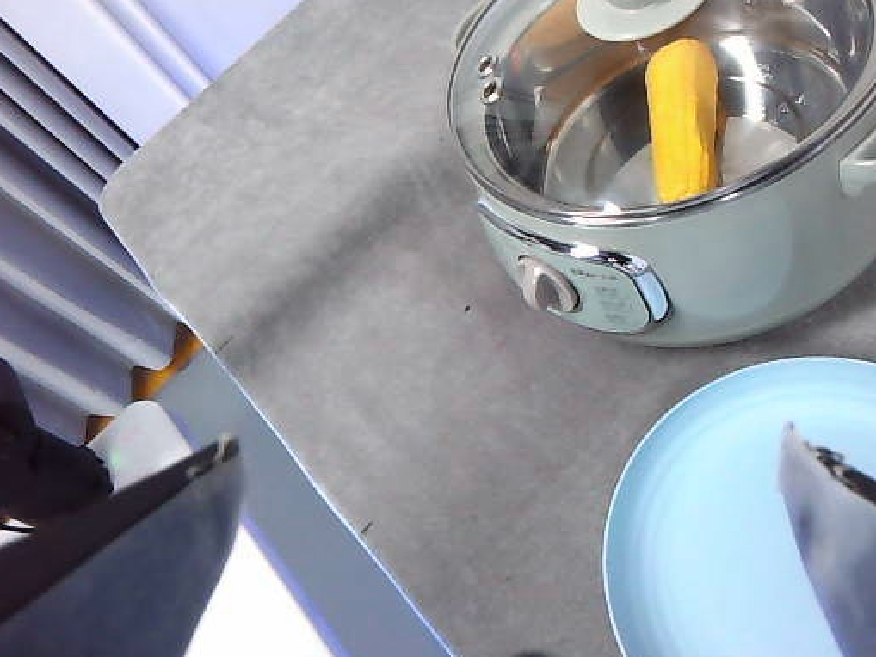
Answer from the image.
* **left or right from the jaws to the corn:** right
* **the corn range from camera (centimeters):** 45
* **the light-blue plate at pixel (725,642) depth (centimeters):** 6
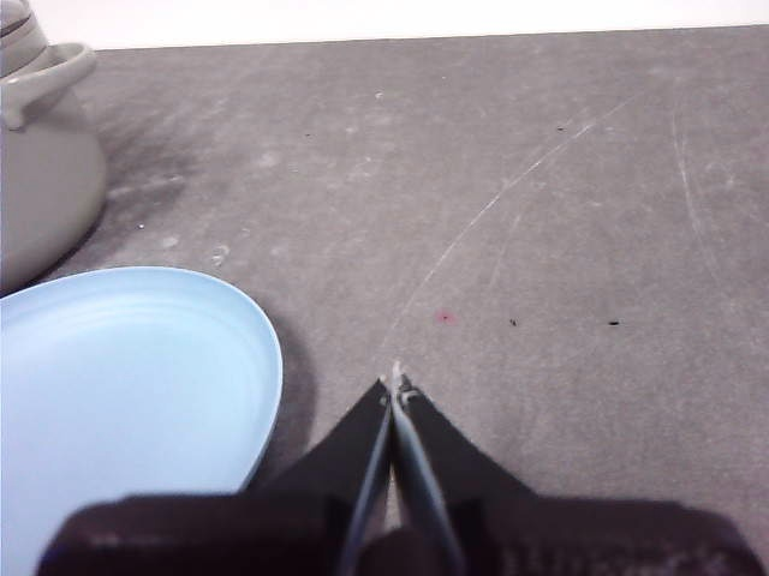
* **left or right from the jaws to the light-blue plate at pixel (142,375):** left
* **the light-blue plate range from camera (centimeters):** 28
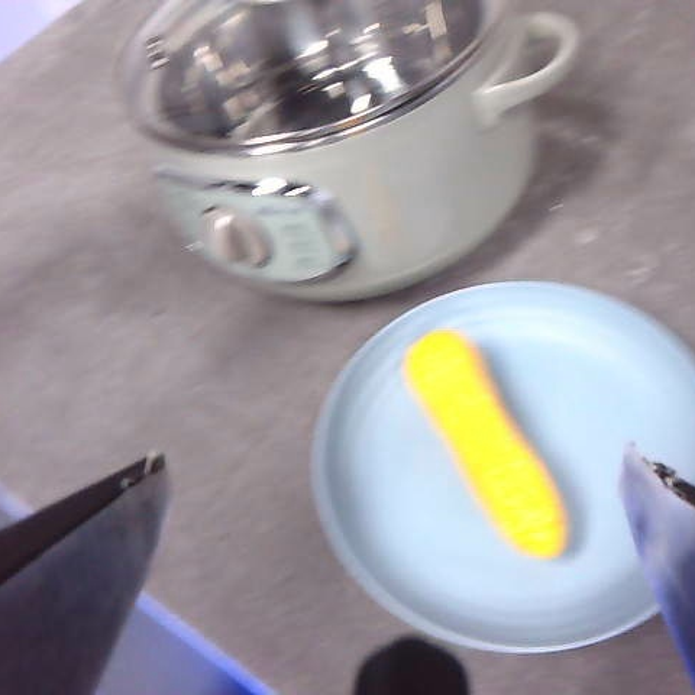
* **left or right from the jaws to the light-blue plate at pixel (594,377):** right
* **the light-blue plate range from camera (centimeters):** 36
